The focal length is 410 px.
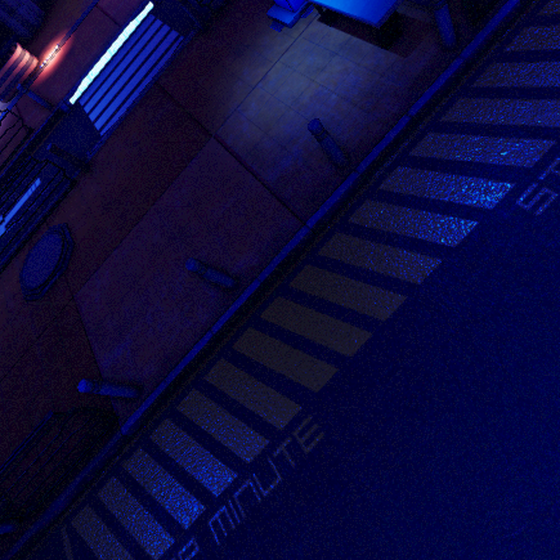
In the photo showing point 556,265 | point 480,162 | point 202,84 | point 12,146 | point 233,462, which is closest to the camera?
point 556,265

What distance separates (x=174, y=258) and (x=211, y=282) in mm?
1326

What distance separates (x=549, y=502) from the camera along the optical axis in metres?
4.10

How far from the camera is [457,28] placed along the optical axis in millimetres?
6656

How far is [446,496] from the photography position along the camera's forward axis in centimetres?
469

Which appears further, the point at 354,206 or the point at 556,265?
the point at 354,206

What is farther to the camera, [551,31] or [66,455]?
[66,455]

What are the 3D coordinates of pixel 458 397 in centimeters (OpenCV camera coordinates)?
(226, 147, 495)

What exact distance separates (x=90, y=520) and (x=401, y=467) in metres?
5.87

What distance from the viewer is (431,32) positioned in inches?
273

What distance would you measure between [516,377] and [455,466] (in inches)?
51.0

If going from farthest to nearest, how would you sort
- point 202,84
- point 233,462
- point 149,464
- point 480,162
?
point 202,84 > point 149,464 > point 233,462 > point 480,162

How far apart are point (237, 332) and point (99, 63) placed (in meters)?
12.2

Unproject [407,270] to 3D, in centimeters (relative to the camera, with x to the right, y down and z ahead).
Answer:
(191, -13, 592)

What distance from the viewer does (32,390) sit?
32.4 ft

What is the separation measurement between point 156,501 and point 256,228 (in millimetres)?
4909

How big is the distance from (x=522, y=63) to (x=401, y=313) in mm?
4346

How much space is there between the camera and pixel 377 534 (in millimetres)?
4982

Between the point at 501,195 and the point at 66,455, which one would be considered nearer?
the point at 501,195

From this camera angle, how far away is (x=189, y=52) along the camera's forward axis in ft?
37.5

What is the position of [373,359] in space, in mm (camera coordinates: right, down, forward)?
(1364, 1136, 5759)

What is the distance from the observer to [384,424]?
5378mm

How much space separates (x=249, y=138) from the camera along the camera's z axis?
344 inches
